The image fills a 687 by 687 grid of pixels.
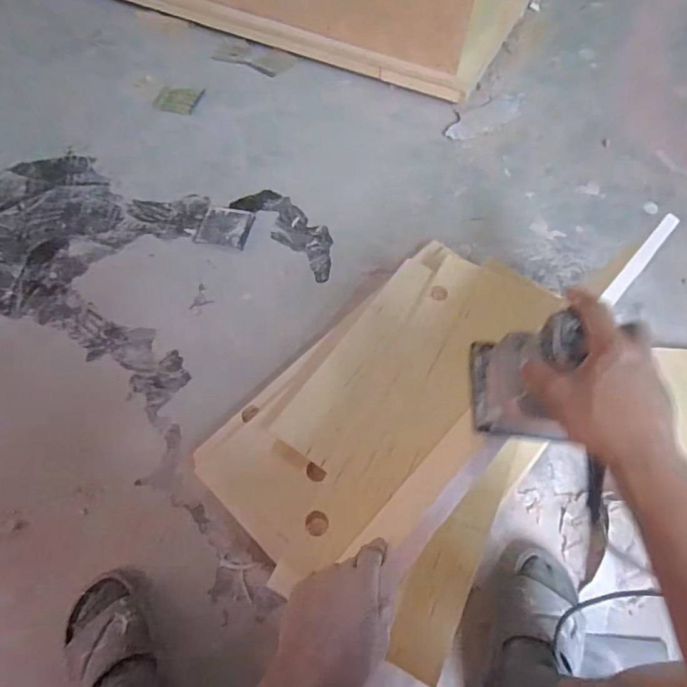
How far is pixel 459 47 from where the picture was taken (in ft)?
3.967

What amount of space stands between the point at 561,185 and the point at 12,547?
1.398 m

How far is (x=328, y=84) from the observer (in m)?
1.330

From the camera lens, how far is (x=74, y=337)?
3.088 feet

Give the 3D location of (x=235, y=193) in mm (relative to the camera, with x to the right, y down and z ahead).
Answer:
(-270, -373, 1166)

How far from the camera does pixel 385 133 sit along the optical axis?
49.37 inches

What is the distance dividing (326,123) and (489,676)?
1.249 m

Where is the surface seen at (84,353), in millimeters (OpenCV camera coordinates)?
(-514, 19, 926)

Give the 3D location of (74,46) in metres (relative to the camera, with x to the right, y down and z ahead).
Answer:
(-0.850, -0.939, 1.478)

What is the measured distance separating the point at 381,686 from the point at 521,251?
0.900 metres

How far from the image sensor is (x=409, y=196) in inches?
45.68

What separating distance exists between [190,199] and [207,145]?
0.624 feet

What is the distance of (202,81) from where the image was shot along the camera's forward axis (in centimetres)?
138.0

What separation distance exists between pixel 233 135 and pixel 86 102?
0.452 metres

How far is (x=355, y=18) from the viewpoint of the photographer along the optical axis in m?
1.317

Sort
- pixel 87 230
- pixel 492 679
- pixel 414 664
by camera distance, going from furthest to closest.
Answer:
pixel 87 230 > pixel 492 679 > pixel 414 664

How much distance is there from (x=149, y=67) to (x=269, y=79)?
37.4 centimetres

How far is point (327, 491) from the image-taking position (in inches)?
27.82

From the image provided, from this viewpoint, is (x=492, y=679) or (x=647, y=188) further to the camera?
(x=647, y=188)

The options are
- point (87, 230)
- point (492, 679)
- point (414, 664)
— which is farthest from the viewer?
point (87, 230)

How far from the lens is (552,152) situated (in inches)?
49.61

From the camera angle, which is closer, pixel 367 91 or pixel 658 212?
pixel 658 212

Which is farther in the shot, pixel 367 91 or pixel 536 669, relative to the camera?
pixel 367 91
